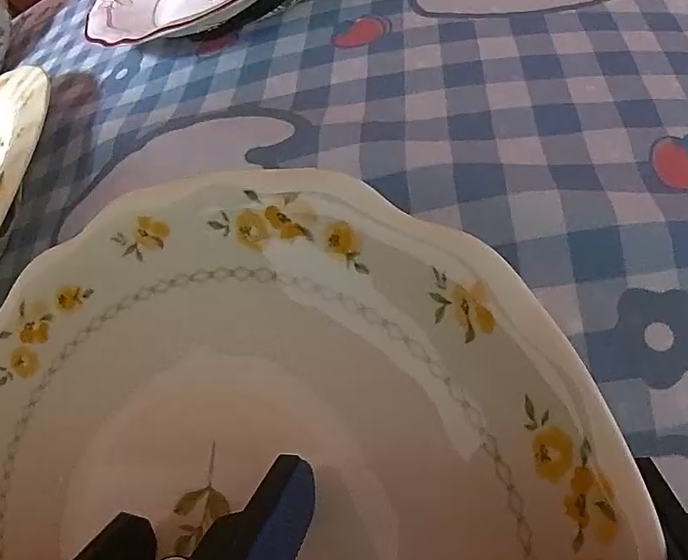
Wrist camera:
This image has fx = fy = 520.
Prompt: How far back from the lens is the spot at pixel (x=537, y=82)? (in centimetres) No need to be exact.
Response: The camera is 17 cm from the spot at pixel (x=537, y=82).

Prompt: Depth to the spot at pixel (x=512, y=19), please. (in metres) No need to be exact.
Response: Somewhere near 0.19 m.

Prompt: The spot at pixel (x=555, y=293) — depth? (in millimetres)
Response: Roughly 132 mm from the viewpoint.

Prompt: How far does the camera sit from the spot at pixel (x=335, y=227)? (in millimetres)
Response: Close to 125 mm.

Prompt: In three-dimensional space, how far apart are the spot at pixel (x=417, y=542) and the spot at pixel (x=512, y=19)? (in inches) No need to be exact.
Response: Close to 8 in.

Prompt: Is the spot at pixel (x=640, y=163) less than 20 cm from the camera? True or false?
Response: true

